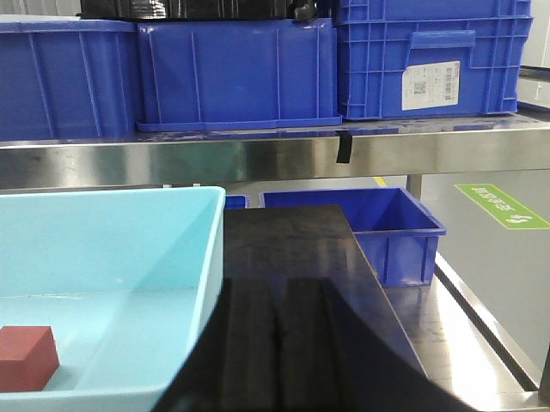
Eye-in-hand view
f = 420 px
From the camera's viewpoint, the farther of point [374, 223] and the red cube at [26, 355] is point [374, 223].
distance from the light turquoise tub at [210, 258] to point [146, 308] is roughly 6.0 inches
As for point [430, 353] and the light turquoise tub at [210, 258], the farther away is point [430, 353].
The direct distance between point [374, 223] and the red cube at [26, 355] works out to 48.8 inches.
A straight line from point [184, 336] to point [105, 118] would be 15.7 inches long.
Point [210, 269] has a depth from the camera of 10.7 inches.
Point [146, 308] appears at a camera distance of 15.2 inches.
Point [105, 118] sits 24.7 inches from the camera.
